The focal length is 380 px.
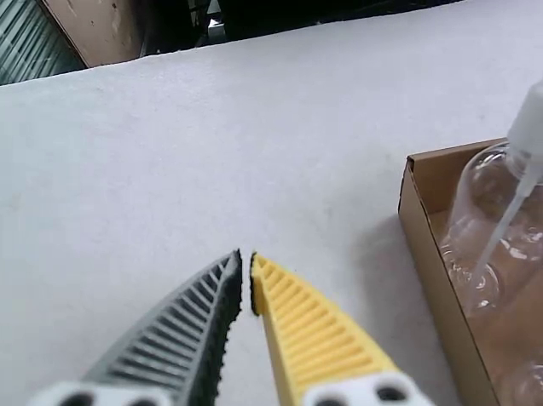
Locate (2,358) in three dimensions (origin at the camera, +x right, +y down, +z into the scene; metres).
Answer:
(-0.158, 0.092, 0.225)

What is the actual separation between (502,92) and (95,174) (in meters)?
0.330

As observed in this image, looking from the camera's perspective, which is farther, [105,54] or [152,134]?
[105,54]

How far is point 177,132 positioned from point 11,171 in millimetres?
146

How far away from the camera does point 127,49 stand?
1.264 meters

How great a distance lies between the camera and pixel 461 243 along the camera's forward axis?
0.519ft

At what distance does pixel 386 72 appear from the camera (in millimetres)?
338

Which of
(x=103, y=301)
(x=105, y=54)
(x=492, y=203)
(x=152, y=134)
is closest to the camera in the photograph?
(x=492, y=203)

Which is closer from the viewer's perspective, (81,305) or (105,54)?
(81,305)

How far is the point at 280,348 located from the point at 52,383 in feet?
0.600

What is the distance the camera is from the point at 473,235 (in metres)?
0.149

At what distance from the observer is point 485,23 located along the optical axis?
36.5 centimetres

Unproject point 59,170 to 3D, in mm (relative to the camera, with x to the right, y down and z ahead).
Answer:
(-176, -27, 321)

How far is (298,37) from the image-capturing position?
1.290 ft

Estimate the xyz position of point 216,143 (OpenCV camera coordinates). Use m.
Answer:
(-0.045, -0.049, 0.314)

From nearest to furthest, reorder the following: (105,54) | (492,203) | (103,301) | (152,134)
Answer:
(492,203), (103,301), (152,134), (105,54)

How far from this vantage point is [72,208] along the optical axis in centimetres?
29.2

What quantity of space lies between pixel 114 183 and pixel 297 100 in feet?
0.541

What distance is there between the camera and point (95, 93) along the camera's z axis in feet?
1.264

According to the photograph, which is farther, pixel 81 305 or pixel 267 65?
pixel 267 65

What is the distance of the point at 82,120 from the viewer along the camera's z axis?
361 millimetres

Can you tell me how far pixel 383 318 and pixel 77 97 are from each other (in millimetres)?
351

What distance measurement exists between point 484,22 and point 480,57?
0.059 meters
